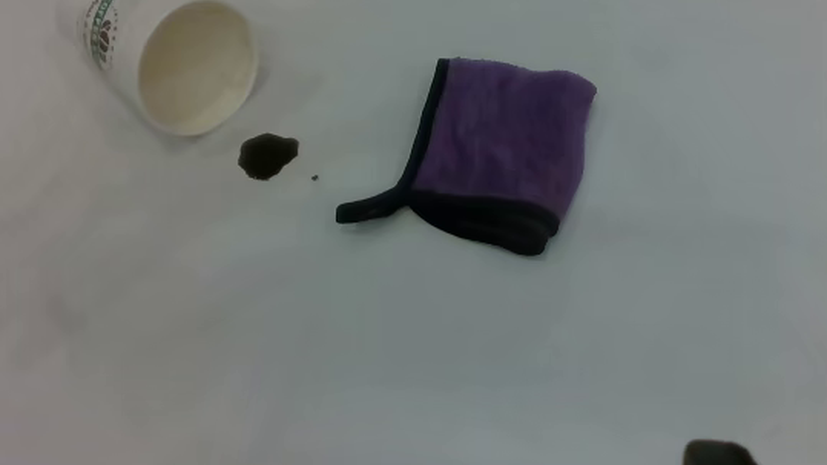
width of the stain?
It's about 0.038 metres across.
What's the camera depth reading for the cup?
Roughly 0.602 metres.
